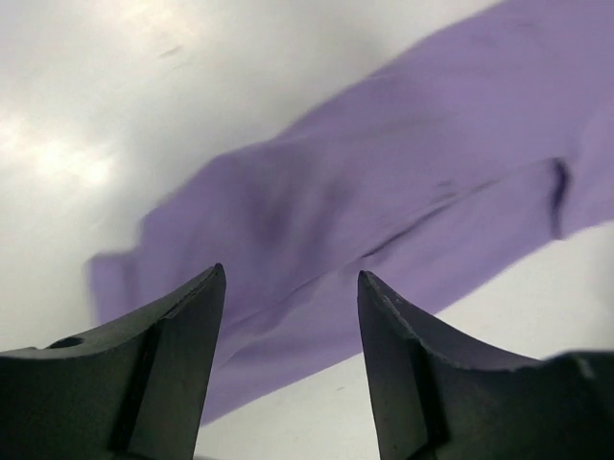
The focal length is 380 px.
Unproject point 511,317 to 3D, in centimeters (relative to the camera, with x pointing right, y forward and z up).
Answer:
(22.0, 39.7, -9.1)

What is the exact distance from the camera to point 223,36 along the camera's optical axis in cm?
21.9

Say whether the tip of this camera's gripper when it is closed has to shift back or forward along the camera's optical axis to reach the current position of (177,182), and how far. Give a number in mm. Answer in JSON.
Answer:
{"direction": "forward", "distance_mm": 91}

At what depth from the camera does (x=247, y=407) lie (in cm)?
32.8

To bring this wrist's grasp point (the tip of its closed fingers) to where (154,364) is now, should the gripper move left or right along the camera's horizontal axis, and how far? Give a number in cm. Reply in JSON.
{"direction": "left", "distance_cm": 2.7}

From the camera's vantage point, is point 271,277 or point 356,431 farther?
point 356,431

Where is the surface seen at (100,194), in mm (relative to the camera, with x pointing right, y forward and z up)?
(-126, 229, 24)

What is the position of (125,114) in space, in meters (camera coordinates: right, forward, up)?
(-0.105, 0.218, 0.069)

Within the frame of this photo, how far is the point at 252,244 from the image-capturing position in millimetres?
273

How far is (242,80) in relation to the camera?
0.231 meters

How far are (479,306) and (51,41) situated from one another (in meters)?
0.395

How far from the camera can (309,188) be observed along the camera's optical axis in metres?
0.271

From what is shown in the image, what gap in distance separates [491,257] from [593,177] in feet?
0.435

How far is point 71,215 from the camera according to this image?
22.8 cm

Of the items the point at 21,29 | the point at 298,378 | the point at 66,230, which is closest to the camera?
the point at 21,29

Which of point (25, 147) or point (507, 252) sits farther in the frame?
point (507, 252)

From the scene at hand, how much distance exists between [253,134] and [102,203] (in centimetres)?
10.4

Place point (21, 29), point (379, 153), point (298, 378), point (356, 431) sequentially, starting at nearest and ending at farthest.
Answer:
point (21, 29) < point (379, 153) < point (298, 378) < point (356, 431)

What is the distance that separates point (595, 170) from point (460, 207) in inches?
6.26

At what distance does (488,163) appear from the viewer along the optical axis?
0.305 meters

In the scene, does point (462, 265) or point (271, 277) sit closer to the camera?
point (271, 277)

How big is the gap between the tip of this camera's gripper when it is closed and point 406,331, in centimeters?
7.0

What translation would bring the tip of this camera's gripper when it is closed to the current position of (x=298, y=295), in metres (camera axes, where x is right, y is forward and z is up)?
(0.001, 0.148, -0.032)

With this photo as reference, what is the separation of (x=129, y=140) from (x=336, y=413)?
304 mm

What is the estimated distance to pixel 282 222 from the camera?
27.4 centimetres

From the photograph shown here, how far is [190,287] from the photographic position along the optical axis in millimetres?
118

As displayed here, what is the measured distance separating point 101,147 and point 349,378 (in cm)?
28.2
